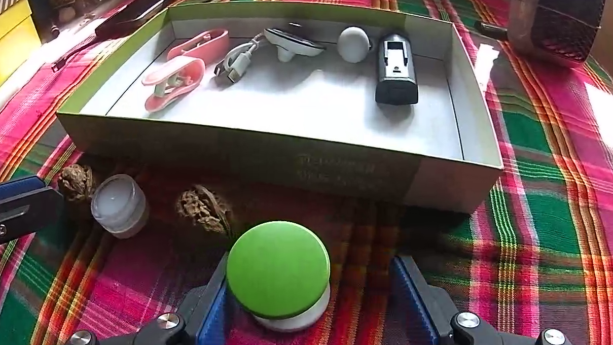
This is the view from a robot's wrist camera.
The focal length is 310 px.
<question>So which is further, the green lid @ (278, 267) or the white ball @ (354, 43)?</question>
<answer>white ball</answer>
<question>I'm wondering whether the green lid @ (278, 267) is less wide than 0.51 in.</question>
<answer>No</answer>
